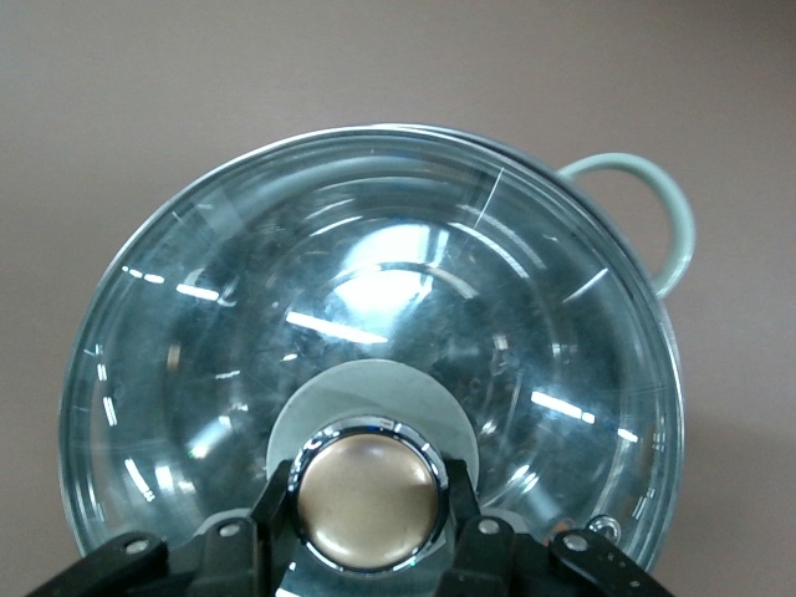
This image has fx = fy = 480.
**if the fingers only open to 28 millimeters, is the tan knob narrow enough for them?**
no

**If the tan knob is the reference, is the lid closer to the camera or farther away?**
farther

